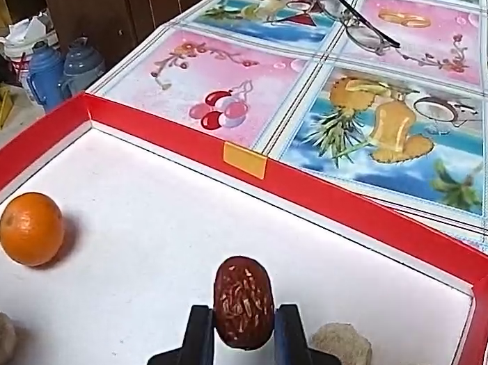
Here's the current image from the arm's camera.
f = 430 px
Question: Suppose you stand behind the camera facing the same way. Which shoulder, right or left, is the orange located at <30, 228> closer to?
Answer: Left.

Question: If the camera image is displayed rotated a half-turn, which side, left or right, would the orange located at <30, 228> be on relative to the wrinkled date?
Answer: Right.

Question: Cutting away the image from the bottom up, is the wrinkled date gone before the orange located at <30, 228>?
Answer: Yes.

Question: If the screen darkens row by row starting at the bottom, which of the wrinkled date or the orange located at <30, 228> goes dark first?
Answer: The wrinkled date.

